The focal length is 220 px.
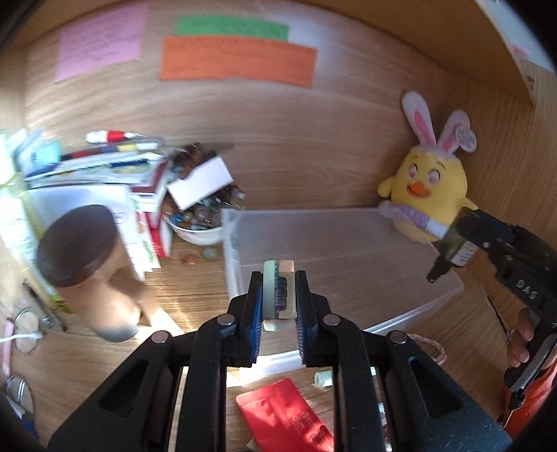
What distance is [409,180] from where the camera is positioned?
329mm

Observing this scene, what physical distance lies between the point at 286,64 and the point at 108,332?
379 millimetres

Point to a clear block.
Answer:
(278, 295)

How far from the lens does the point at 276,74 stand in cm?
24.4

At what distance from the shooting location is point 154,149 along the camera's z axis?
0.196 meters

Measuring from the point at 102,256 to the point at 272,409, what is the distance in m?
0.179

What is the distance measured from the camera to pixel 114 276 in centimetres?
12.6

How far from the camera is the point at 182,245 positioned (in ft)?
0.936

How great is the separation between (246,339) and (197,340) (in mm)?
17

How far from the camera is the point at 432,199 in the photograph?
0.292 metres

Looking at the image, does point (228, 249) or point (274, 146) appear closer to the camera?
point (228, 249)

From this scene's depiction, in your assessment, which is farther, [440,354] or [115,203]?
[440,354]

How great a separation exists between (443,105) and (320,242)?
16.28 inches

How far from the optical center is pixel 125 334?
15.6 cm

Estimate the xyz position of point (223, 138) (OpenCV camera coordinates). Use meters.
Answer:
(-0.077, -0.123, 0.284)

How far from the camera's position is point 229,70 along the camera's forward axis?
0.224m

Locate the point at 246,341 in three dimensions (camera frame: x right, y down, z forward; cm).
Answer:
(-1.1, 4.0, 6.7)

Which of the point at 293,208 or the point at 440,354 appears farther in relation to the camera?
the point at 293,208
